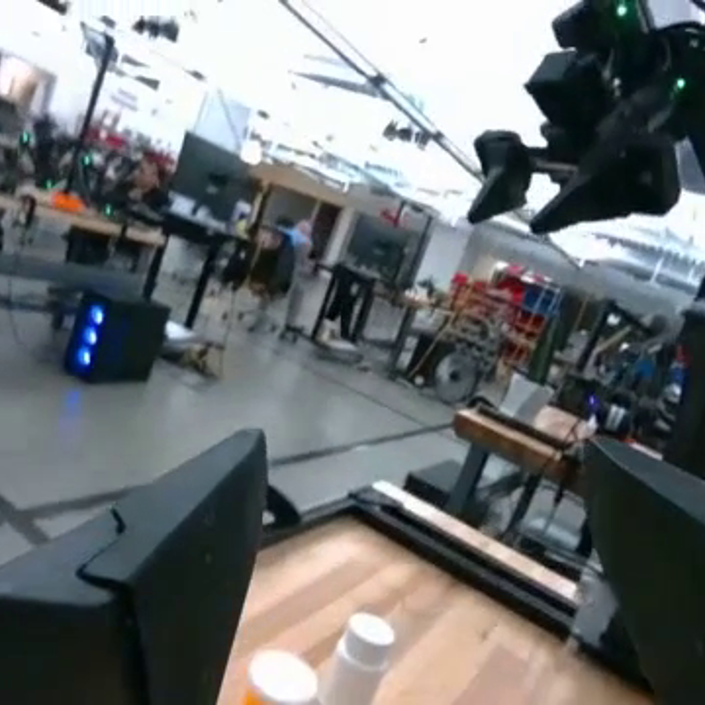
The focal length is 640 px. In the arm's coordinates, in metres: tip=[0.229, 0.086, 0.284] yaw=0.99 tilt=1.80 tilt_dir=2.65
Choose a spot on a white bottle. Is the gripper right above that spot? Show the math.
White bottle: at (361, 657)
Spot straight below the gripper: below the image
Error right in the image ≈ 0.060 m
Error up in the image ≈ 0.329 m
Image right, in the arm's axes = (cos(yaw), sin(yaw)) = (cos(0.99), sin(0.99)) = (0.549, 0.836)
Image up, in the arm's axes = (-sin(yaw), cos(yaw)) = (-0.836, 0.549)
Move = error right × image right + error up × image up = 0.060 × (0.549, 0.836) + 0.329 × (-0.836, 0.549) = (-0.242, 0.231) m
New position = tip + move = (0.229, 0.086) + (-0.242, 0.231) = (-0.013, 0.317) m
Distance to move = √((-0.242)² + 0.231²) = 0.335 m
Lined up (within 0.02 m)? 0.335 ≥ 0.02, so no
